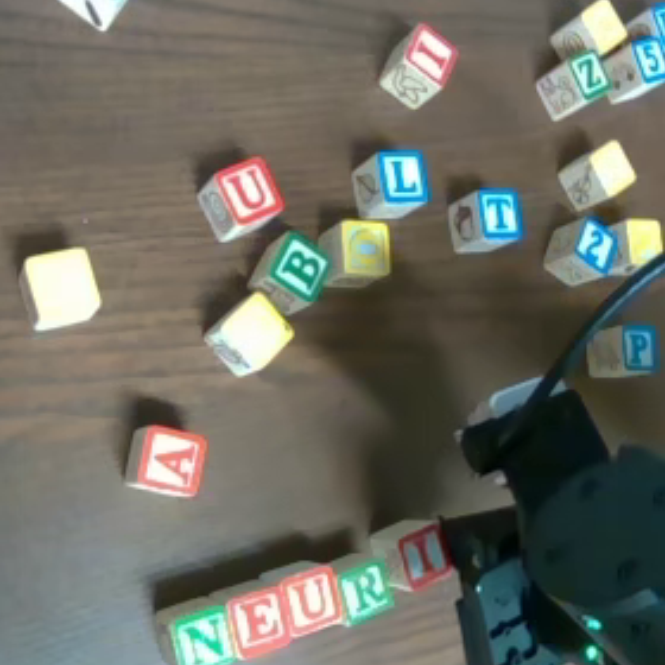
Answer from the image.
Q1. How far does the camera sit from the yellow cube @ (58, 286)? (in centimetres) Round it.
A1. Looks like 36cm.

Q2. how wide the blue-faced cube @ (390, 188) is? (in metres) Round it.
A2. I'd say 0.04m.

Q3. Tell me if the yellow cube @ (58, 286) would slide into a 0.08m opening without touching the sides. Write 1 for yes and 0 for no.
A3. 1

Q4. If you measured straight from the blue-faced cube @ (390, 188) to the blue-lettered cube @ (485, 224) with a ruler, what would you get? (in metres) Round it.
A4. Around 0.07m.

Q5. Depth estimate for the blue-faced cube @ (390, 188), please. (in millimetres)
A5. 436mm from the camera.

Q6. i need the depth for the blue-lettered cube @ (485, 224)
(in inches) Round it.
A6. Approximately 18in.

